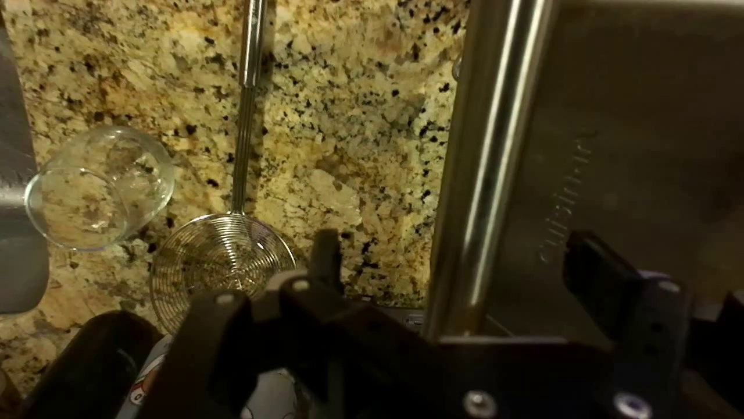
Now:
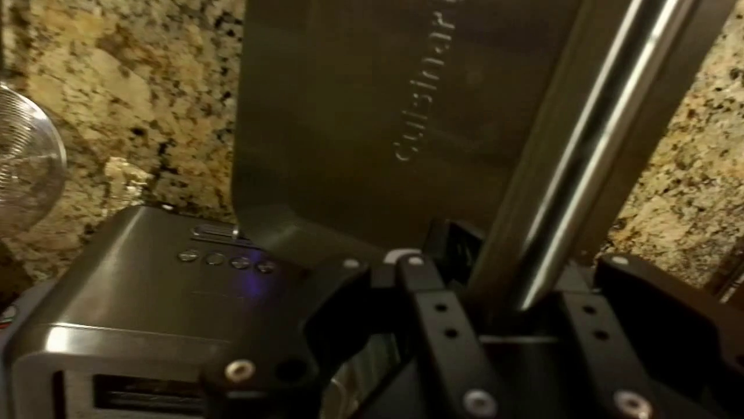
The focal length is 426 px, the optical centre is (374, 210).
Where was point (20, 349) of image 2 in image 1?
out of view
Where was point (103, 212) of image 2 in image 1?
hidden
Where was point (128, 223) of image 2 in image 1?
hidden
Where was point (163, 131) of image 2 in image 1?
[368, 232]
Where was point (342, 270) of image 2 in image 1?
on the gripper
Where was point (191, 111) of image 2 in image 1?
[393, 211]
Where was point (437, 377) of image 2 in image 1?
on the gripper
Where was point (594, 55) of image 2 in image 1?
moved
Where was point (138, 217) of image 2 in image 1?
hidden
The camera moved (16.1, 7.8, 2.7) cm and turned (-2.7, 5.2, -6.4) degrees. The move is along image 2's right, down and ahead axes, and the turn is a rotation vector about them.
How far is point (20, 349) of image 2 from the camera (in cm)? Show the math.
In image 1: out of view, so can't triangulate
Depth by eye: about 29.9 cm
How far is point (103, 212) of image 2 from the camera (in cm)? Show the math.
In image 1: hidden, so can't triangulate
Depth by eye: about 45.9 cm
